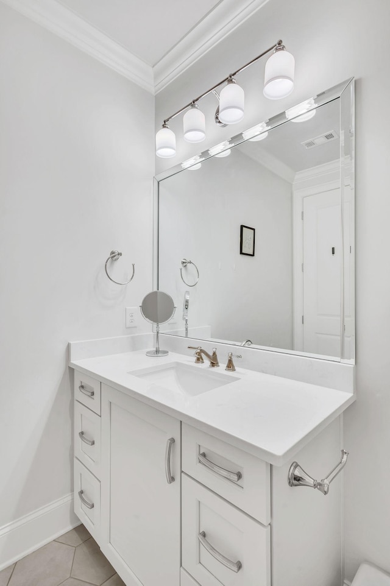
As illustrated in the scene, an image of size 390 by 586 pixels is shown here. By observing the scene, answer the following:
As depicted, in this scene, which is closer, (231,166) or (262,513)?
(262,513)

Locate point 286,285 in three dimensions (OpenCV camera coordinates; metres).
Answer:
(0.41, -0.03, 1.31)

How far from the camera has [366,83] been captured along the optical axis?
107 cm

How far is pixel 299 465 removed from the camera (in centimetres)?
80

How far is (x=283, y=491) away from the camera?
2.43 feet

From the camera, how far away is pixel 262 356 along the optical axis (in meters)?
1.35

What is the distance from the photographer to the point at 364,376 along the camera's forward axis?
1.08 metres

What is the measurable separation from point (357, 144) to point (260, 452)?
1111mm

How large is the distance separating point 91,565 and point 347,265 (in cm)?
171

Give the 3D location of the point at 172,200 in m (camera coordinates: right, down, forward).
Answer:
(-0.14, -0.60, 1.90)

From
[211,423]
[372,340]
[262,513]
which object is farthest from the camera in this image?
[372,340]

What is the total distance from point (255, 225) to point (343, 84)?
615 millimetres

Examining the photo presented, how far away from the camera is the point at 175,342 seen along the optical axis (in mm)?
1830

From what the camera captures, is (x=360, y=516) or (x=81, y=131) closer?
(x=360, y=516)

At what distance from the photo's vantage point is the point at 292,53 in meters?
1.26

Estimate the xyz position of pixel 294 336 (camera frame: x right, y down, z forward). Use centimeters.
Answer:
(43, 19, 128)

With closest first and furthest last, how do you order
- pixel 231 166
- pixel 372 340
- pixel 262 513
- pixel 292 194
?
pixel 262 513 → pixel 372 340 → pixel 292 194 → pixel 231 166

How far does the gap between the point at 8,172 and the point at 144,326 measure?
110cm

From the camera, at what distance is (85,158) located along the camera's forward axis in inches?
64.9

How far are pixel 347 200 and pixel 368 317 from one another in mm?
443

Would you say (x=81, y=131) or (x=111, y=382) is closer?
(x=111, y=382)

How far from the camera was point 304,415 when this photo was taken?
881 millimetres

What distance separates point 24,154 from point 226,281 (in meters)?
1.18
